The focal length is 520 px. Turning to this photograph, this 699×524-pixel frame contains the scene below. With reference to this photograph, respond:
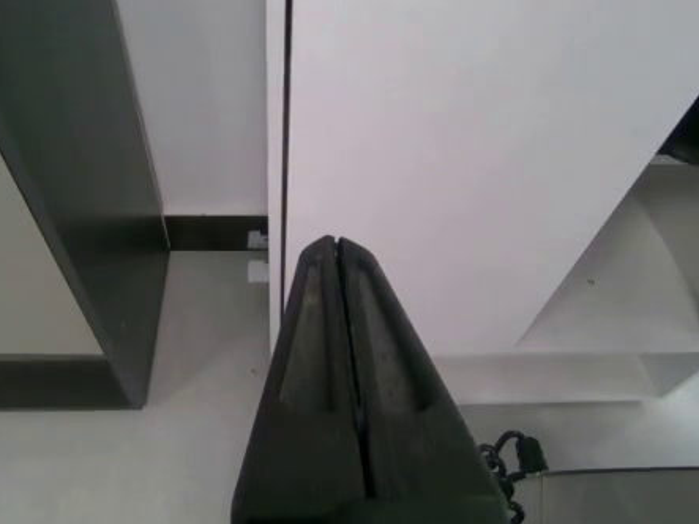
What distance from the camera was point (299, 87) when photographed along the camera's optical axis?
0.259 meters

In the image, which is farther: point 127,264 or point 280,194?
point 127,264

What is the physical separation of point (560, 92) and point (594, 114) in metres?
0.027

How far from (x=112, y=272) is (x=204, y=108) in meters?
0.203

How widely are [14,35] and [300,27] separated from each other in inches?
6.59

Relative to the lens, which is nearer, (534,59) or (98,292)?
(534,59)

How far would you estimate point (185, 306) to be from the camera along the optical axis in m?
0.636

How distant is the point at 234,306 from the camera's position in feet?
2.120

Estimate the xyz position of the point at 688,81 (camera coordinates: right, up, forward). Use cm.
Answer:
(17.2, 9.2, 28.4)

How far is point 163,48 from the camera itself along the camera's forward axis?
48.2 cm

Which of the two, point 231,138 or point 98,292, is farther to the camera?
point 231,138

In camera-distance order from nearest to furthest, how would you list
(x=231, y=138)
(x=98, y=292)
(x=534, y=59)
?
1. (x=534, y=59)
2. (x=98, y=292)
3. (x=231, y=138)

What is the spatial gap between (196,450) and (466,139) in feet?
1.369

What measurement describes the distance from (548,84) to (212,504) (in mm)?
462

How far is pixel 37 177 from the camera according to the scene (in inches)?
11.71

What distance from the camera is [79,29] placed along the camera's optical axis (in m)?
0.363

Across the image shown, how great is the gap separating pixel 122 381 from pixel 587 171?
43.0 centimetres

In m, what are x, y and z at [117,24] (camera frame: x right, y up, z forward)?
(-0.210, 0.215, 0.450)

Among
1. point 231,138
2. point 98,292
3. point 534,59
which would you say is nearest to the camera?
point 534,59

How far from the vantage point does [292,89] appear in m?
0.260

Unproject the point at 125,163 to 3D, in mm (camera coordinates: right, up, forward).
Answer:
(-217, 96, 481)

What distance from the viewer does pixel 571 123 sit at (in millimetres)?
296

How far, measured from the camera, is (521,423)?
0.593m
